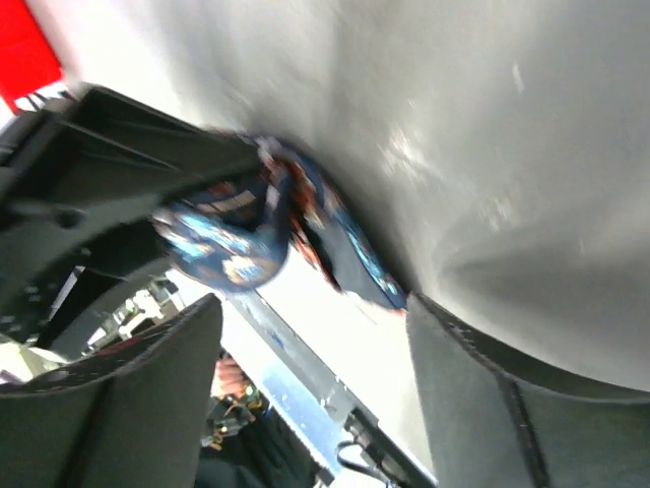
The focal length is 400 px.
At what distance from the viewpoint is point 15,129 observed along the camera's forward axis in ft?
0.52

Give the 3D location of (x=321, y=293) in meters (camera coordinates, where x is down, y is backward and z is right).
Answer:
(0.029, -0.250, -0.002)

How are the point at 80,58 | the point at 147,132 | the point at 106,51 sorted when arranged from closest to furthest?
the point at 147,132 < the point at 106,51 < the point at 80,58

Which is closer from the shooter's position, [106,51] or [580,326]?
[580,326]

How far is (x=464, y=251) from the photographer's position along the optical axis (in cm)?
12.9

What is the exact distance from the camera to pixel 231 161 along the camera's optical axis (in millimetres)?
172

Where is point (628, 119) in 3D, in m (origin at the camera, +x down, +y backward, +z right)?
(-0.024, -0.074, 0.057)

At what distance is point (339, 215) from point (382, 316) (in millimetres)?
68

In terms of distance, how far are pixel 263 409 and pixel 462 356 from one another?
989mm

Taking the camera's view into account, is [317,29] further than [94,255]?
No

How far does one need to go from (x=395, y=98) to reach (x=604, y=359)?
9.4cm

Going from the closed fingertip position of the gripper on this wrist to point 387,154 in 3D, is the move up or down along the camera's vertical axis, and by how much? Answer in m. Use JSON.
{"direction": "up", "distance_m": 0.051}

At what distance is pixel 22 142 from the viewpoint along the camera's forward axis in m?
0.16

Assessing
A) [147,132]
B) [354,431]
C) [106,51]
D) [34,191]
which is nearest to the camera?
[34,191]

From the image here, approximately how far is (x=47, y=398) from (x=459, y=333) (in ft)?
0.29

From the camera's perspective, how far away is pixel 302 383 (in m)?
0.46

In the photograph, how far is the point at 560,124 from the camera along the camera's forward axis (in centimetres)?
8.3

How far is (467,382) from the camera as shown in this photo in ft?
0.30

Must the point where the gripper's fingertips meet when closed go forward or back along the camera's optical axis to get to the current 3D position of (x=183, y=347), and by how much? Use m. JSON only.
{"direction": "back", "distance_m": 0.045}

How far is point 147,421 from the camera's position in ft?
0.27

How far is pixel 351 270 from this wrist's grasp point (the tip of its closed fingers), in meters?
0.04

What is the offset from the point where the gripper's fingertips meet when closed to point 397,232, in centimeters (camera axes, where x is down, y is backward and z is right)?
(-2.6, -0.3, 3.1)

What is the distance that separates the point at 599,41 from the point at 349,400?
32.8 centimetres

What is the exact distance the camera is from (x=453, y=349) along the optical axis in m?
0.10

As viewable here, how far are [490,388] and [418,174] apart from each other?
6.8 cm

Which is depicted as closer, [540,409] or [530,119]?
[540,409]

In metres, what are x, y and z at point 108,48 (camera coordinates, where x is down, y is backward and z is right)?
(-0.150, -0.297, -0.164)
